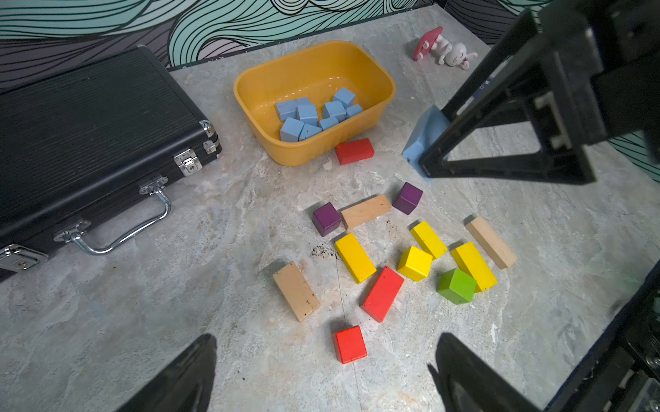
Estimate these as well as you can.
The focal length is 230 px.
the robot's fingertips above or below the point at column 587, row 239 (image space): below
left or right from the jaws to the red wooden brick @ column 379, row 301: right
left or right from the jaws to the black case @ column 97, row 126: left
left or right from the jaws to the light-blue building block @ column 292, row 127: left
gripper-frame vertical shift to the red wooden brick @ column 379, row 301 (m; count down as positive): 0.136
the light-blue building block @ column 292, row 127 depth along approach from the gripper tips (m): 0.321
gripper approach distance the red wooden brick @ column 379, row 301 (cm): 14.6
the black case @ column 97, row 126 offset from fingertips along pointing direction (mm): 242
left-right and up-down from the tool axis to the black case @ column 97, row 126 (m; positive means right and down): (-0.287, -0.045)
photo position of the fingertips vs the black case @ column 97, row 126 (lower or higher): lower
